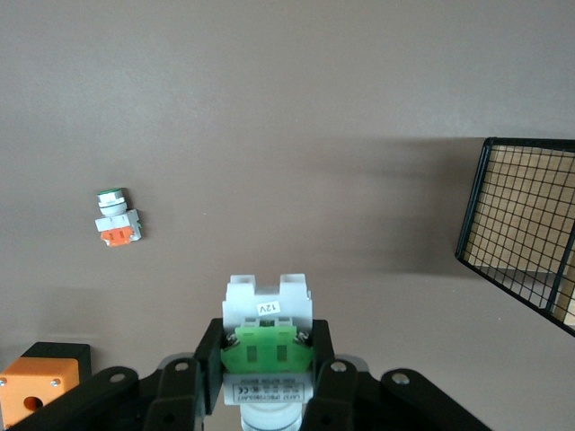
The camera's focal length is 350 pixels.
**Question:** Guess how far the push button at (269, 347) is from the lens.
**Answer:** 141 mm

**Question:** Estimate how far from the lens point (286, 205) is.
**Answer:** 423 mm

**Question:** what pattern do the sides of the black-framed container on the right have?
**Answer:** They have an open grid of thin dark wires.

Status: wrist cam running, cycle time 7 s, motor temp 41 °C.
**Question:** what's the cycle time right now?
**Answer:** 7 s

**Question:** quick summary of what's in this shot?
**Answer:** A black gripper holds a white and green switch part above a plain grey surface, with a smaller white and orange part on the left and a black wire basket on the right.

**Question:** Please tell me the depth of point (334, 136) as seen from the camera.
**Answer:** 406 mm

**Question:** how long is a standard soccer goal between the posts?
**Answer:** It's 7.32 m wide between the posts.

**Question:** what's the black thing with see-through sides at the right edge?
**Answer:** a wire mesh basket

**Question:** For the log: distance between point (334, 136) and the push button at (269, 347)?
**Answer:** 310 mm

